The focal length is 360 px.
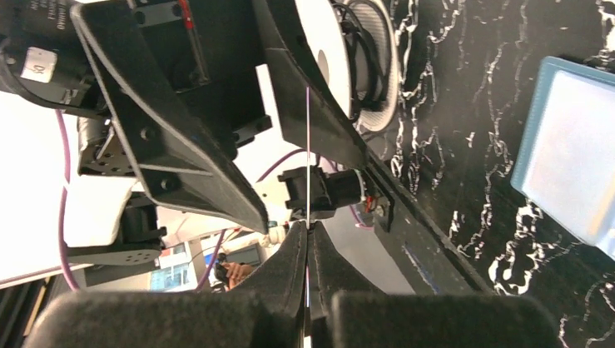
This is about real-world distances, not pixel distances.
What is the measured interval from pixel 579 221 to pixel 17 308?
12.507 feet

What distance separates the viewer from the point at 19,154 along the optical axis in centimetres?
71.4

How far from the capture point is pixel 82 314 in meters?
0.032

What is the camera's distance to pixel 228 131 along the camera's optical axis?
0.213m

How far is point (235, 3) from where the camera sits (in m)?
0.194

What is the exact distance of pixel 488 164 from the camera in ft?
1.035

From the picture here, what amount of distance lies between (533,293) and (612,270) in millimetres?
81

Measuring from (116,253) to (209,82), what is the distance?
0.370 m

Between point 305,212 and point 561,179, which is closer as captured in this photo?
point 561,179

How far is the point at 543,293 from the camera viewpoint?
28.4 cm

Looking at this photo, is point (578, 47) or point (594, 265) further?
point (594, 265)

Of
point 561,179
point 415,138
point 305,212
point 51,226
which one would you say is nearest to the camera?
point 561,179

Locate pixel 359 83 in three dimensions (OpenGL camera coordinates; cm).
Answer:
(7.1, 12.2, -49.0)

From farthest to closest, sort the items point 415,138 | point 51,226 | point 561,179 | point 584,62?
point 51,226 > point 415,138 > point 561,179 > point 584,62

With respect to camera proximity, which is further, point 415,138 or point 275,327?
point 415,138

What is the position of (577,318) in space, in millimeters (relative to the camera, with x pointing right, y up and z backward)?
(199, -106, -258)

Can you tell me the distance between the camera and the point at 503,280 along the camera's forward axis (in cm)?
32.9

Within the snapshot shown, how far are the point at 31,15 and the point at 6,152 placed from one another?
669 mm

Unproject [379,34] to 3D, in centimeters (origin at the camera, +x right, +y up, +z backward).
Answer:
(9.0, 17.4, -44.9)

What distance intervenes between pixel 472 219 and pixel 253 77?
26.3 centimetres

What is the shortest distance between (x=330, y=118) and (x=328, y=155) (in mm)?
23

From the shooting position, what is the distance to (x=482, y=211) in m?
0.339

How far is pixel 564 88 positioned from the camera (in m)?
0.219
